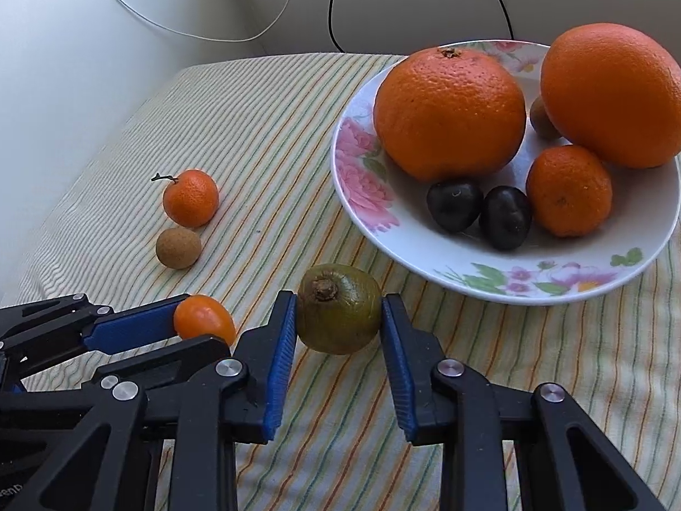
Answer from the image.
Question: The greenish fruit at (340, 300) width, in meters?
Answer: roughly 0.028 m

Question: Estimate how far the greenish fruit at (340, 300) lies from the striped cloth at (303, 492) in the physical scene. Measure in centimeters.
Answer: About 7.9 cm, straight-line.

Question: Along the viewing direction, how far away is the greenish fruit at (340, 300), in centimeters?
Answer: 10.7 cm.

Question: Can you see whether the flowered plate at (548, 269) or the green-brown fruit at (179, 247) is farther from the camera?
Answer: I think the green-brown fruit.

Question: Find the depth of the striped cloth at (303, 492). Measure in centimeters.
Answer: About 9.8 cm.

